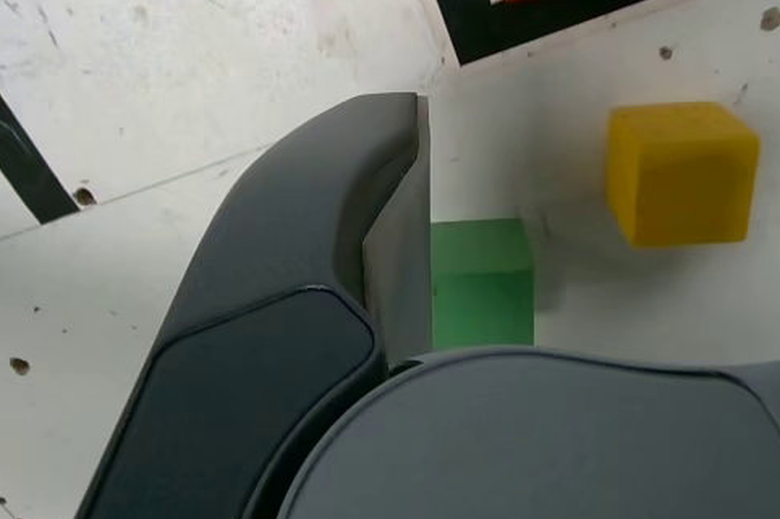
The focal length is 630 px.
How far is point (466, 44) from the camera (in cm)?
23.3
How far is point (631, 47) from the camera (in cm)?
23.2
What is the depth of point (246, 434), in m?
0.063
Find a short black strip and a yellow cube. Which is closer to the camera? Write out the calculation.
Short black strip: at (16, 156), depth ≈ 25.7 cm
Yellow cube: at (682, 159), depth ≈ 21.1 cm
Compare the depths: 21.1 < 25.7
Closer to the camera: yellow cube
